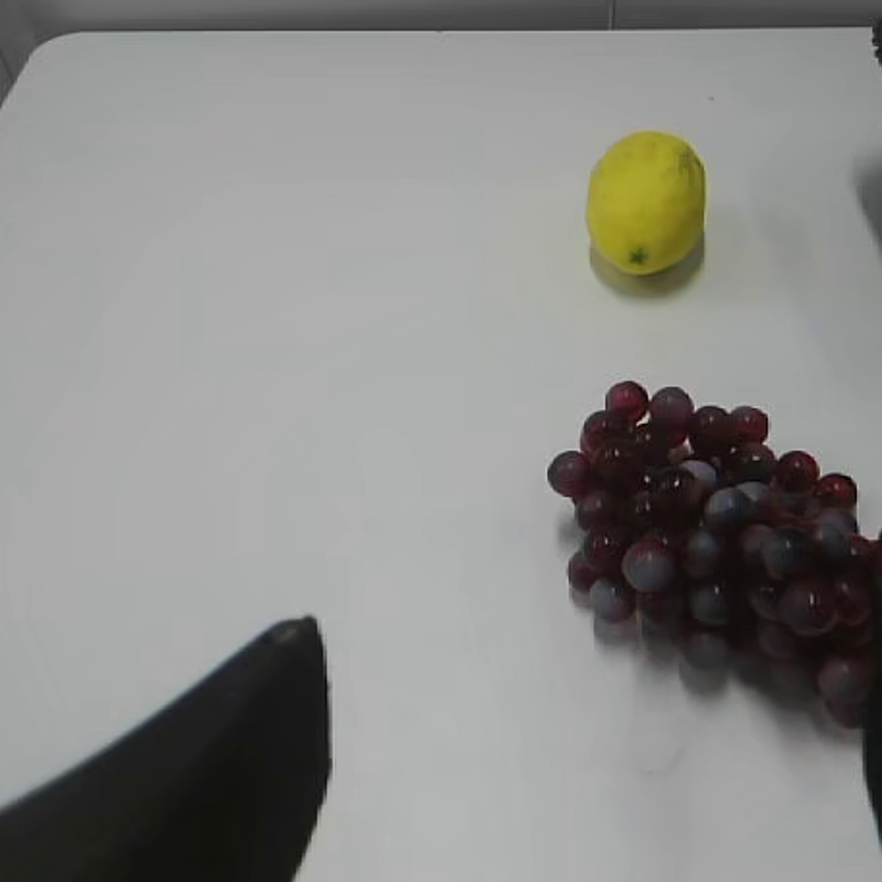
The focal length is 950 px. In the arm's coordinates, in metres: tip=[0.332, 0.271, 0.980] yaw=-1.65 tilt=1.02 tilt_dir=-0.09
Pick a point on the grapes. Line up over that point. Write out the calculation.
Grapes: at (768, 561)
Where the gripper would land: below the image
Gap right in the image ≈ 0.066 m
Gap up in the image ≈ 0.118 m
Image right, in the arm's axes = (cos(yaw), sin(yaw)) = (cos(-1.65), sin(-1.65)) = (-0.079, -0.997)
Image up, in the arm's axes = (-sin(yaw), cos(yaw)) = (0.997, -0.079)
Move = gap right * image right + gap up * image up = 0.066 * (-0.079, -0.997) + 0.118 * (0.997, -0.079) = (0.112, -0.075) m
Goal = tip + move = (0.332, 0.271) + (0.112, -0.075) = (0.444, 0.196) m
Length of the move = sqrt(0.112^2 + (-0.075)^2) = 0.135 m
Lined up before moving (within 0.02 m)? 0.135 >= 0.02, so no
